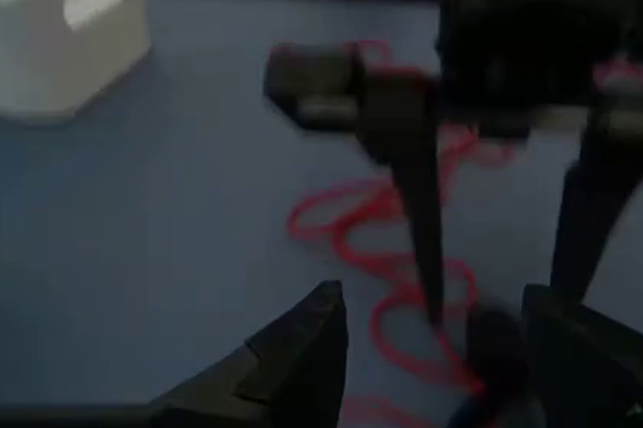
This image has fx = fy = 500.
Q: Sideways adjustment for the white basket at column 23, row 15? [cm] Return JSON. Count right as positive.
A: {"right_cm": -21.8}
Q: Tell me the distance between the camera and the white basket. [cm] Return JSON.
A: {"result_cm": 27.2}
